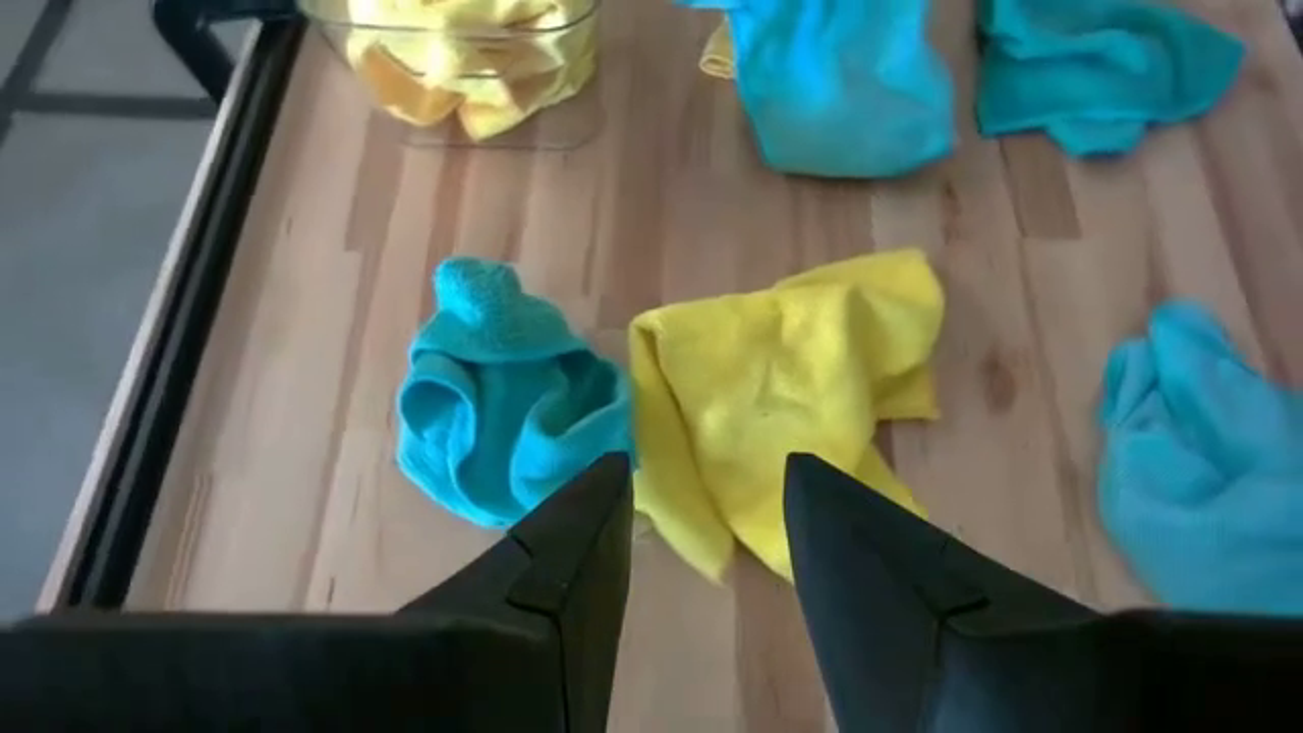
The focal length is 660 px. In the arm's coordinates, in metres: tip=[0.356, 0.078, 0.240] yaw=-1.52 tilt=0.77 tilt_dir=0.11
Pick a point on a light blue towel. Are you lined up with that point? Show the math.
Light blue towel: pixel (1202, 471)
Where the gripper would land if it went straight down: (707, 610)
Gap right in the image ≈ 0.245 m
Gap up in the image ≈ 0.061 m
Image right, in the arm's axes = (cos(yaw), sin(yaw)) = (cos(-1.52), sin(-1.52)) = (0.051, -0.999)
Image up, in the arm's axes = (-sin(yaw), cos(yaw)) = (0.999, 0.051)
Move = gap right * image right + gap up * image up = 0.245 * (0.051, -0.999) + 0.061 * (0.999, 0.051) = (0.073, -0.242) m
New position = tip + move = (0.356, 0.078) + (0.073, -0.242) = (0.429, -0.164) m
Length of the move = sqrt(0.073^2 + (-0.242)^2) = 0.253 m
Lined up (within 0.02 m)? 0.253 >= 0.02, so no
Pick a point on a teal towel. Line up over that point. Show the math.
Teal towel: pixel (514, 400)
Where the gripper would land if it went straight down: (707, 610)
Gap right in the image ≈ -0.091 m
Gap up in the image ≈ 0.092 m
Image right, in the arm's axes = (cos(yaw), sin(yaw)) = (cos(-1.52), sin(-1.52)) = (0.051, -0.999)
Image up, in the arm's axes = (-sin(yaw), cos(yaw)) = (0.999, 0.051)
Move = gap right * image right + gap up * image up = -0.091 * (0.051, -0.999) + 0.092 * (0.999, 0.051) = (0.087, 0.096) m
New position = tip + move = (0.356, 0.078) + (0.087, 0.096) = (0.443, 0.174) m
Length of the move = sqrt(0.087^2 + 0.096^2) = 0.130 m
Lined up before the move (within 0.02 m)? 0.130 >= 0.02, so no
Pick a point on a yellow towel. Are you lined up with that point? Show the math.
Yellow towel: pixel (436, 60)
Where the gripper would land if it went straight down: (707, 610)
Gap right in the image ≈ -0.144 m
Gap up in the image ≈ 0.284 m
Image right, in the arm's axes = (cos(yaw), sin(yaw)) = (cos(-1.52), sin(-1.52)) = (0.051, -0.999)
Image up, in the arm's axes = (-sin(yaw), cos(yaw)) = (0.999, 0.051)
Move = gap right * image right + gap up * image up = -0.144 * (0.051, -0.999) + 0.284 * (0.999, 0.051) = (0.276, 0.158) m
New position = tip + move = (0.356, 0.078) + (0.276, 0.158) = (0.632, 0.236) m
Length of the move = sqrt(0.276^2 + 0.158^2) = 0.318 m
Lined up (within 0.02 m)? 0.318 >= 0.02, so no
